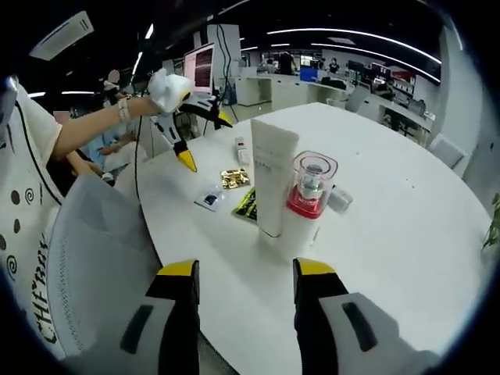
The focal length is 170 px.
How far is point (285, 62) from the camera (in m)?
3.179
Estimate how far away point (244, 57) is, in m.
3.943
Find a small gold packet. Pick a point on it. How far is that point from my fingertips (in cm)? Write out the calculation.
Where the fingertips would meet: at (261, 255), depth ≈ 12.8 cm
Small gold packet: at (233, 179), depth ≈ 39.1 cm
Ahead = object depth - fingertip depth = 39.1 - 12.8 = 26.3 cm
Right of the fingertips ≈ -4.6 cm
Down from the fingertips ≈ -7.6 cm
Straight-line distance = sqrt(ahead^2 + right^2 + down^2) = sqrt(26.3^2 + (-4.6)^2 + (-7.6)^2) = 27.8 cm
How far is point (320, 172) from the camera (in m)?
0.125
